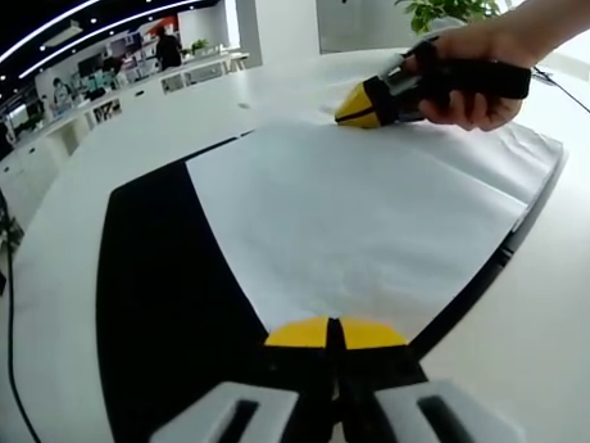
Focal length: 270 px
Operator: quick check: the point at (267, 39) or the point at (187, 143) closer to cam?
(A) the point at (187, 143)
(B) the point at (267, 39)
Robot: A
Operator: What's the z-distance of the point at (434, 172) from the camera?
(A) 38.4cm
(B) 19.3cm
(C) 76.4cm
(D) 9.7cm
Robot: B
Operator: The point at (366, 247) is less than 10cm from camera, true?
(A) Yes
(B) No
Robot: B
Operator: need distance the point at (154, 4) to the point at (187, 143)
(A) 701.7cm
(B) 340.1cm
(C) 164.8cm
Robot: A
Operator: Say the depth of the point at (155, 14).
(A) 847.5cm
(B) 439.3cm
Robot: B
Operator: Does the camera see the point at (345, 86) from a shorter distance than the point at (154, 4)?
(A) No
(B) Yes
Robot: B
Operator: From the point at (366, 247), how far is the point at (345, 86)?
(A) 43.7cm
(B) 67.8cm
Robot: A
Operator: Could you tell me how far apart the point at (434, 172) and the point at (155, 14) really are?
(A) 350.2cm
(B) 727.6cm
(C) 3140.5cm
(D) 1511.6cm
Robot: B
